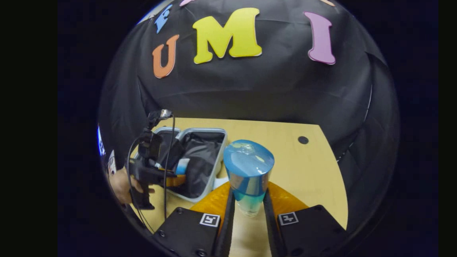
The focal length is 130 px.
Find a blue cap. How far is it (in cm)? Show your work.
Location: (248, 159)
Edges: (223, 160), (269, 173)
Span in the image = sqrt((269 - 223)^2 + (173 - 160)^2) = 48 px
True span ≈ 3.2 cm
Depth = focal length * true span / span in the image = 130 * 3.2 / 48 = 8.7 cm
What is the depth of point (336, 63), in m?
0.434
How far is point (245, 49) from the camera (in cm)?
47.7
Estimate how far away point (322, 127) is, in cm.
70.5
